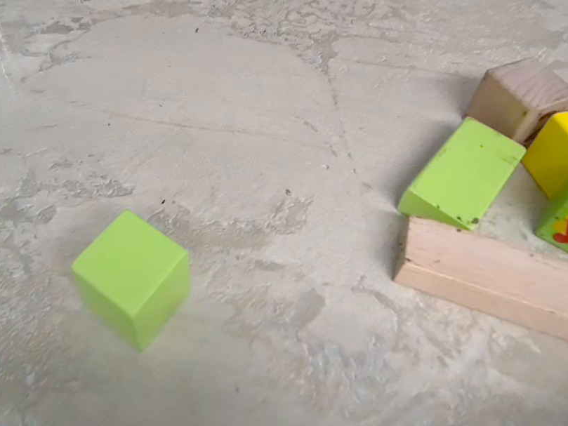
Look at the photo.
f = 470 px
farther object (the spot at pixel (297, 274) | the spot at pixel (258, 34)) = The spot at pixel (258, 34).
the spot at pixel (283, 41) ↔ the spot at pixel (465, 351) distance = 19 cm.
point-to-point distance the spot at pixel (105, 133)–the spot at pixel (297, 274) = 12 cm.
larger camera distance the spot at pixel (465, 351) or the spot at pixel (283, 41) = The spot at pixel (283, 41).
